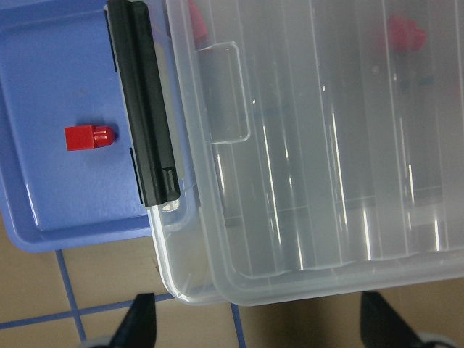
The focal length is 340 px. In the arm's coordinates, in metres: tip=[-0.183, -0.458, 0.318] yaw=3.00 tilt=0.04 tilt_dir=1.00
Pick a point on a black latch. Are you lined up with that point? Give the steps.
Black latch: pixel (131, 34)
Spot straight below the gripper: (245, 184)
Error right in the image ≈ -0.103 m
Error up in the image ≈ 0.161 m
Image right, in the arm's axes = (cos(yaw), sin(yaw)) = (cos(3.00), sin(3.00)) = (-0.990, 0.141)
Image up, in the arm's axes = (-sin(yaw), cos(yaw)) = (-0.141, -0.990)
Move = error right * image right + error up * image up = -0.103 * (-0.990, 0.141) + 0.161 * (-0.141, -0.990) = (0.079, -0.174) m
Goal = tip + move = (-0.183, -0.458) + (0.079, -0.174) = (-0.104, -0.632) m
Length of the move = sqrt(0.079^2 + (-0.174)^2) = 0.191 m
Lined up (within 0.02 m)? 0.191 >= 0.02, so no
